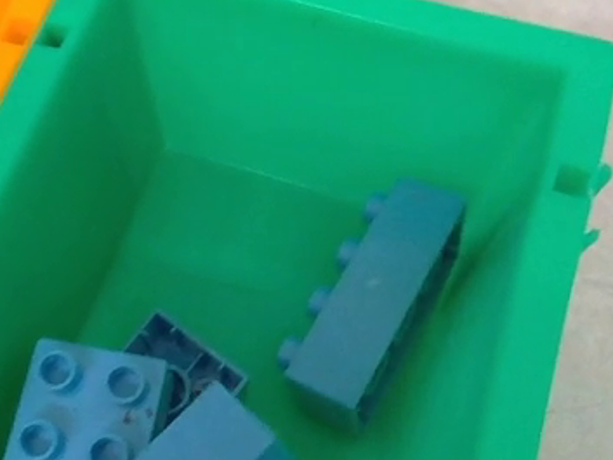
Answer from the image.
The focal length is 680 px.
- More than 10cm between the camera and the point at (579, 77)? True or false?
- true
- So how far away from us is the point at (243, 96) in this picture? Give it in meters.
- ~0.187m
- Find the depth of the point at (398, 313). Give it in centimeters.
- ~17.4cm
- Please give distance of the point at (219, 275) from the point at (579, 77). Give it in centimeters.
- ~10.8cm
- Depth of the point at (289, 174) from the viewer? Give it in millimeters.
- ~213mm
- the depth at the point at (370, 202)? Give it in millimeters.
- ~193mm
